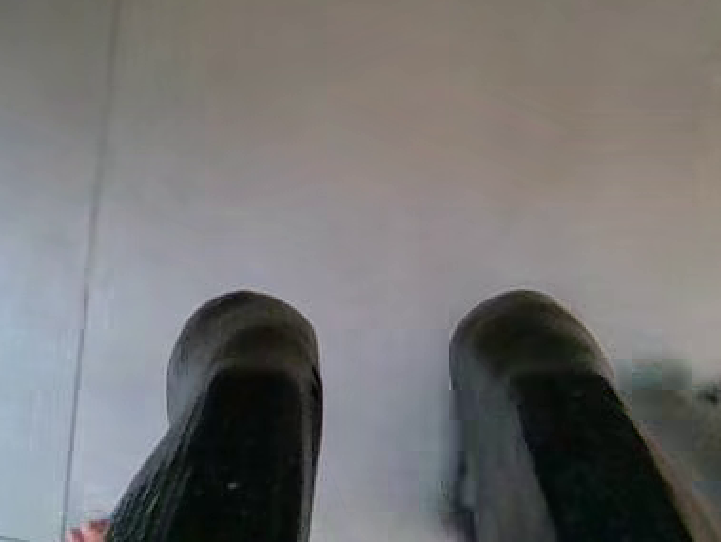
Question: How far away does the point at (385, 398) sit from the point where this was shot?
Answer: 67.7 centimeters

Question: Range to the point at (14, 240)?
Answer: 69.6 centimeters

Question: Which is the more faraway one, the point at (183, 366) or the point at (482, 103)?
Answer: the point at (482, 103)

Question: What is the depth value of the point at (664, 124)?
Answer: 64.5 centimeters

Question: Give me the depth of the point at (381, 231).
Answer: 67.1 centimeters

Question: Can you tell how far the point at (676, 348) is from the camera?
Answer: 66.1 centimeters

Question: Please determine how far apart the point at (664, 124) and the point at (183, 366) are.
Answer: 62.6 centimeters

